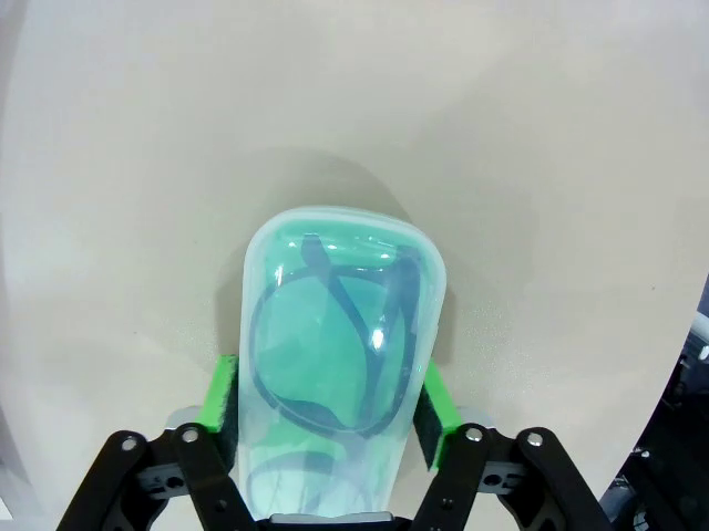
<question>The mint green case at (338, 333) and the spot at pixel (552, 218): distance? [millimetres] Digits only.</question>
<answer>89</answer>
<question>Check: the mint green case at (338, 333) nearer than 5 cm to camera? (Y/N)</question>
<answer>N</answer>
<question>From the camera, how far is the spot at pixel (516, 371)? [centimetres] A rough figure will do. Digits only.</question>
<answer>15</answer>
